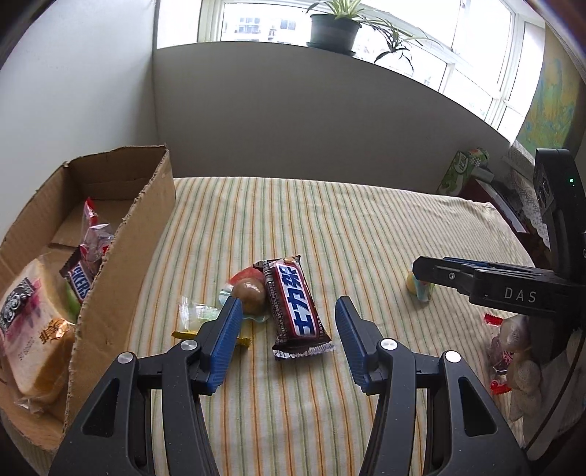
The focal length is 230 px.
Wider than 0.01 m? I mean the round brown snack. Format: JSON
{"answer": true}

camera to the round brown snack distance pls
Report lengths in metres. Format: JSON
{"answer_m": 0.15}

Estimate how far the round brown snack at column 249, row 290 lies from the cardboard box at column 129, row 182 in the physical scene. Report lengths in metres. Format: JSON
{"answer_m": 0.18}

